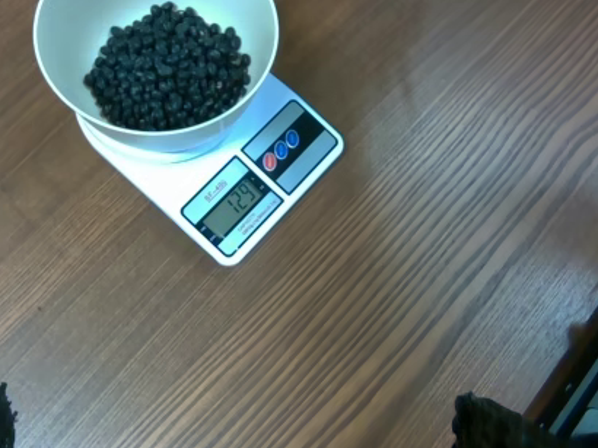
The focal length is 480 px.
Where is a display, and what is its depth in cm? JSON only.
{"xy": [234, 206], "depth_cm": 38.3}
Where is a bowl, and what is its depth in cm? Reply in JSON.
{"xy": [82, 9], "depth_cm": 35.3}
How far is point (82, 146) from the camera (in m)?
0.407
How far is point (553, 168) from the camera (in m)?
0.430
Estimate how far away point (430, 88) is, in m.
0.441
